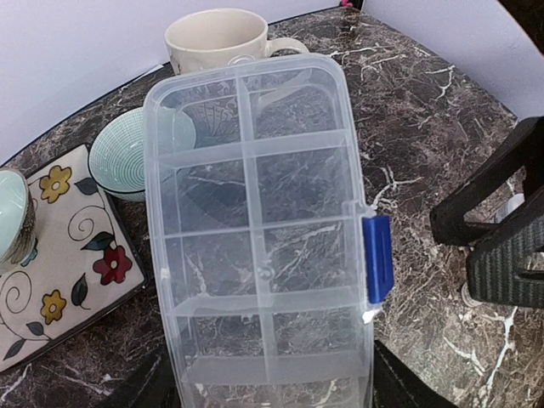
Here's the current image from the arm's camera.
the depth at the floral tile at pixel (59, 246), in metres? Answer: 0.249 m
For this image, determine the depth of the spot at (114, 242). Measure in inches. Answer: 9.8 in
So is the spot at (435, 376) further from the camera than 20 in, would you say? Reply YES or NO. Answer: NO
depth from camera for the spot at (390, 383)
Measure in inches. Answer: 2.7 in
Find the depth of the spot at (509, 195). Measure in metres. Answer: 0.314 m
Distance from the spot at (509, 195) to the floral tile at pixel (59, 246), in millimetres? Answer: 569 mm
